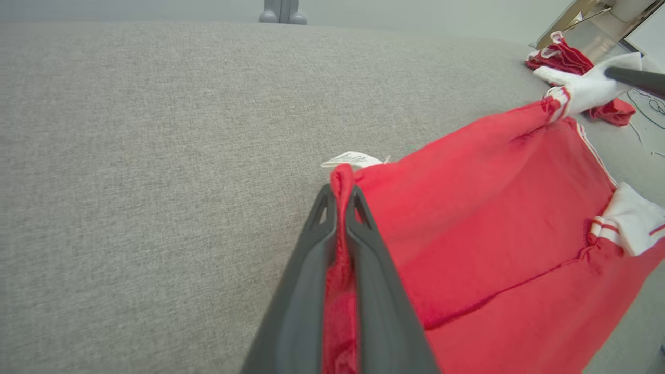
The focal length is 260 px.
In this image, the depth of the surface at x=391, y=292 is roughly 62mm.
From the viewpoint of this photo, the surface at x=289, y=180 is 174mm away.
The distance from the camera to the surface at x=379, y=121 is 228mm.
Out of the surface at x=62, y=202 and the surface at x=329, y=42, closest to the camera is the surface at x=62, y=202.
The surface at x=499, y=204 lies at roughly 216mm from the camera.
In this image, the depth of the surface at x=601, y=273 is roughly 200mm.
